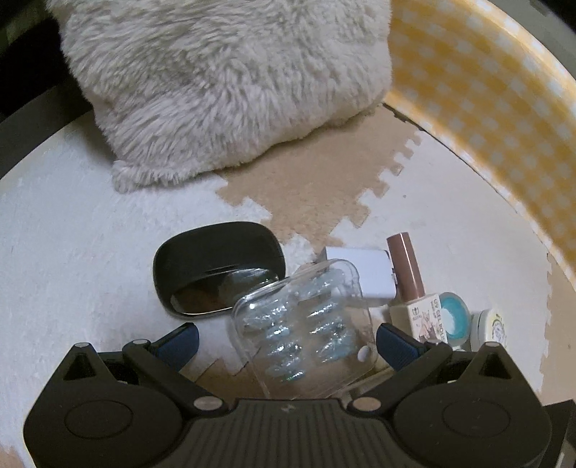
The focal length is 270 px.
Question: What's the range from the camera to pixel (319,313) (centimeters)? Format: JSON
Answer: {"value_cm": 14.2}

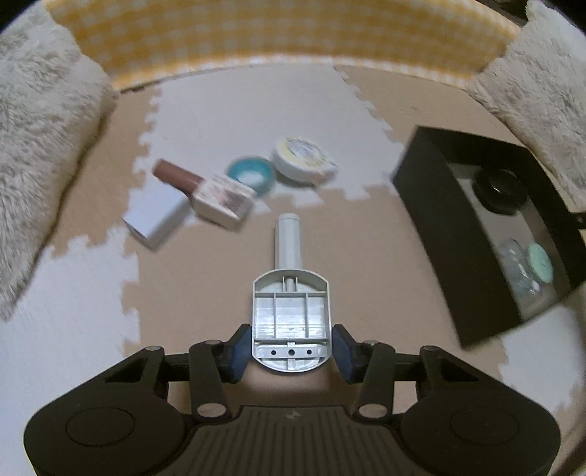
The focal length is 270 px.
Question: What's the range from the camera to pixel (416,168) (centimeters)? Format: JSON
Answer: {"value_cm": 20.7}

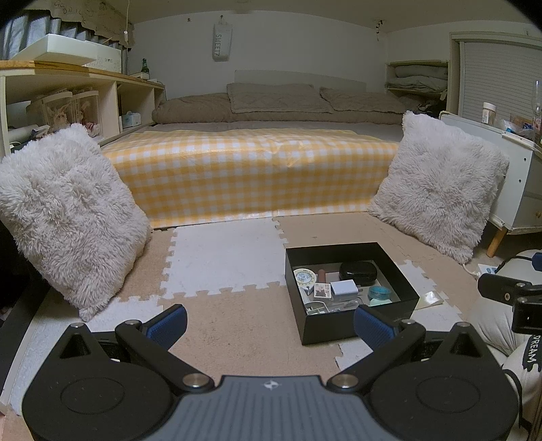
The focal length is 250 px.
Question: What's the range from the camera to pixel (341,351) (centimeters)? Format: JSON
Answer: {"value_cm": 36.1}

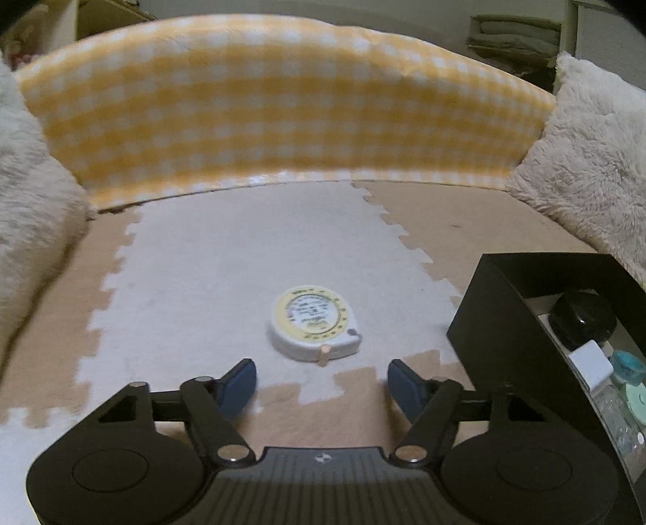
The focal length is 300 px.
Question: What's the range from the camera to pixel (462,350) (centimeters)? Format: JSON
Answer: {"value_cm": 17.9}

